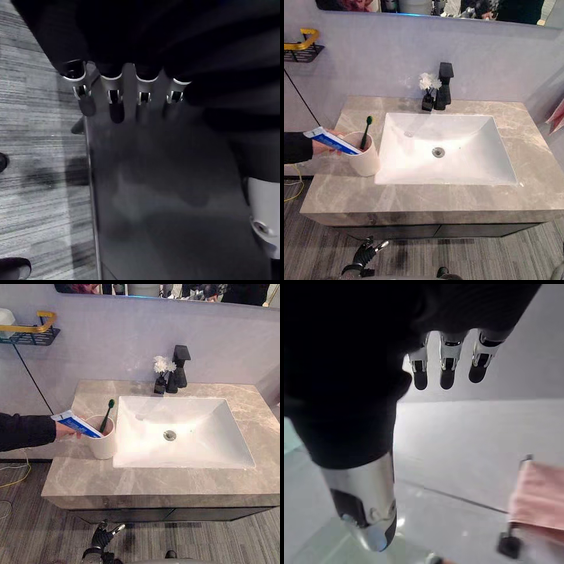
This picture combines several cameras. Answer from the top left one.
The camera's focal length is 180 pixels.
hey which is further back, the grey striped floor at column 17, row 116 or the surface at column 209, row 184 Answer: grey striped floor at column 17, row 116
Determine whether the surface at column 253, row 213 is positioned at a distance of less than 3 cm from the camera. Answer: no
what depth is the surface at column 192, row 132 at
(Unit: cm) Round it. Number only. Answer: 17
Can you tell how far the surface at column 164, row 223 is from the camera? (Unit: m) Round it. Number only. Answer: 0.21
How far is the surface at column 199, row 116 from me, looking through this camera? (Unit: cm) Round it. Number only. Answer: 16
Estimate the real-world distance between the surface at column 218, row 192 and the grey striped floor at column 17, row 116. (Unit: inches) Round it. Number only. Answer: 23
